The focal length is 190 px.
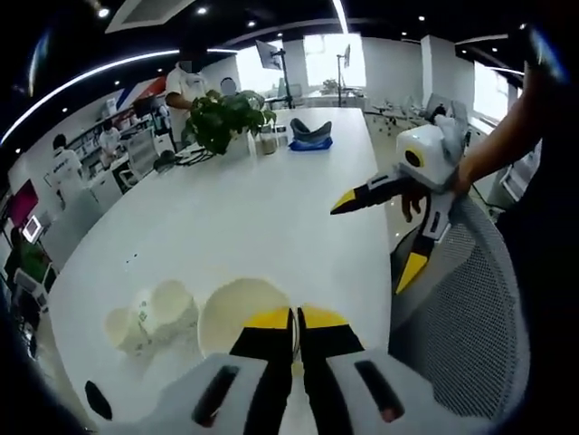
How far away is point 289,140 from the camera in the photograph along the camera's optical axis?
32.88 inches

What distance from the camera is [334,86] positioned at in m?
3.31

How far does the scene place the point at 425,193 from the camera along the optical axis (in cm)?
23.4

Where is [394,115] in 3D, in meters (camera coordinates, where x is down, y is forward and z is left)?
(-2.063, 3.107, -2.065)

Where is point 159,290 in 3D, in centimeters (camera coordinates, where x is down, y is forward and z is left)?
(10.7, 21.6, 19.6)

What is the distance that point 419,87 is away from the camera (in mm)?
3301

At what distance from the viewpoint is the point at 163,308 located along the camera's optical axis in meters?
0.20

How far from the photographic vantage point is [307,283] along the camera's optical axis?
0.31m

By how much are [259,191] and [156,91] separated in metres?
6.01

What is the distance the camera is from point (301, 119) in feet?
4.12

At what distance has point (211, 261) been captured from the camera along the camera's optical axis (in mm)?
363

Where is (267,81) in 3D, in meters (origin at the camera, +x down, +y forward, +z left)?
(-3.789, 4.347, 0.727)

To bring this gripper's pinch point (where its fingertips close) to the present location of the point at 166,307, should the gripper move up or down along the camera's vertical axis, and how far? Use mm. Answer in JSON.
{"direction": "down", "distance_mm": 73}

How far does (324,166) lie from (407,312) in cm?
50.6

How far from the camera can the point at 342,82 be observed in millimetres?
2330

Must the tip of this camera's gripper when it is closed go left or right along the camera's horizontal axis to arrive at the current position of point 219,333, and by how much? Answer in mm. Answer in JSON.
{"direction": "left", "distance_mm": 49}

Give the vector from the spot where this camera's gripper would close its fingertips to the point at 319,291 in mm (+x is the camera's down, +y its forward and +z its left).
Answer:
(69, 168, -45)

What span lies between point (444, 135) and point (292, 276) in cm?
30.9

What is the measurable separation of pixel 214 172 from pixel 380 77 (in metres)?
5.23

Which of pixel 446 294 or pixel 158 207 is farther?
pixel 158 207

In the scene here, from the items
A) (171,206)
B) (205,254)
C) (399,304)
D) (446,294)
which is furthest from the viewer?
(171,206)

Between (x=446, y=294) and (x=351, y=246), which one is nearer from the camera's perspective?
(x=446, y=294)

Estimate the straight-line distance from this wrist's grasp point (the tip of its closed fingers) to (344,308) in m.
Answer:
0.18

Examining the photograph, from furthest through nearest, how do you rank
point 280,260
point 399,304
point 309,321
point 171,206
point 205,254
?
point 171,206 → point 205,254 → point 280,260 → point 399,304 → point 309,321

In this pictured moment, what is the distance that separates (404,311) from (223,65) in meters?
6.66

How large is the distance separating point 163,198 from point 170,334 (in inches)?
21.64

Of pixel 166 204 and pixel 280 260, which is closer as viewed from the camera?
pixel 280 260
